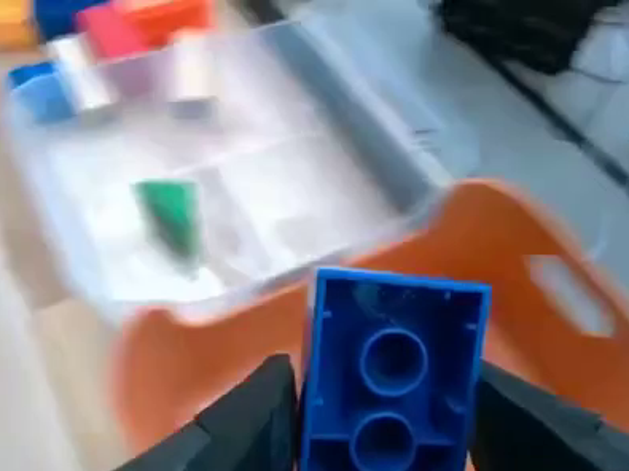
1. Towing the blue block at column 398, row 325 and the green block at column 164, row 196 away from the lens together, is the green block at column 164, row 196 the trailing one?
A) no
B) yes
A
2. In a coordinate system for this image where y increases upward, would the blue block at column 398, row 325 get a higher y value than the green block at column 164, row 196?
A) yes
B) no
B
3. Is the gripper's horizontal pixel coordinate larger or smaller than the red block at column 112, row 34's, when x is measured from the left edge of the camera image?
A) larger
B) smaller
A
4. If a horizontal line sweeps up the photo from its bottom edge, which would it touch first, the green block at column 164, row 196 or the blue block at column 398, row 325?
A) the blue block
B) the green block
A
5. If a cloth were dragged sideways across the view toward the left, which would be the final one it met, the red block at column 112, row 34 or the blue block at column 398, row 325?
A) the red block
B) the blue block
A
